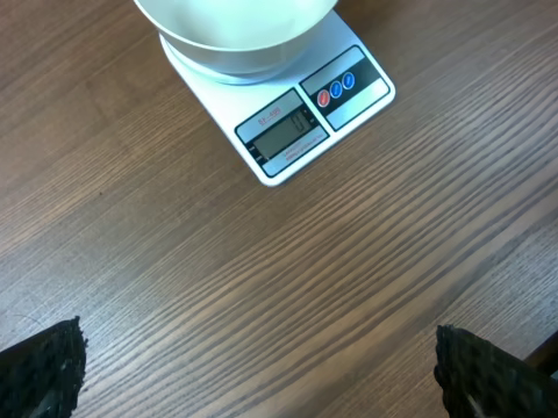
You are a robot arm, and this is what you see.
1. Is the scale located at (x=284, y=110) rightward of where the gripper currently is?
yes
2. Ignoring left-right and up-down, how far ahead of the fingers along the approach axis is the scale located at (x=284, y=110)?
268 millimeters
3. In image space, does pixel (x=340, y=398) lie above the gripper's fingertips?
no
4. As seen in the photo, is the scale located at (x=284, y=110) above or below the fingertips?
above
